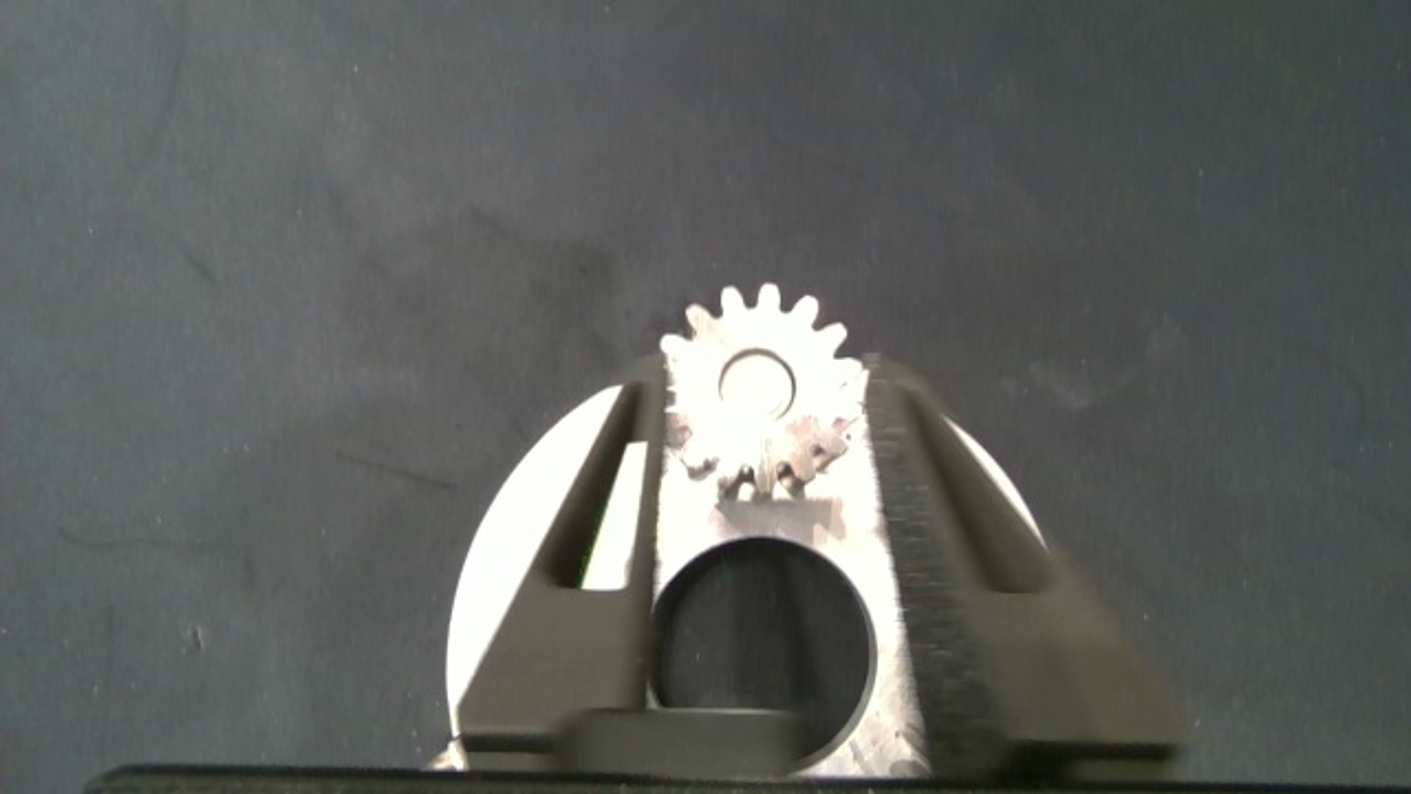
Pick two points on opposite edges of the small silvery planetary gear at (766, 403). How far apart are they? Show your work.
Actual size ≈ 3.6 cm
Opposite edges: (759, 292), (773, 494)
Apparent size = √((773 - 759)² + (494 - 292)²) = 202 px
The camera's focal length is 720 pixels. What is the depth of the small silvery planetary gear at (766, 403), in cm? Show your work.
Depth = focal length · actual size / apparent size = 720 · 3.6 / 202 = 12.8 cm
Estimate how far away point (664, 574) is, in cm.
16.5
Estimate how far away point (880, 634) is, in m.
0.163
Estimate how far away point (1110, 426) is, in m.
0.180
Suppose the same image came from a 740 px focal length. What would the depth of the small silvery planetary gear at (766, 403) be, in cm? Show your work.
Depth = focal length · actual size / apparent size = 740 · 3.6 / 202 = 13.2 cm
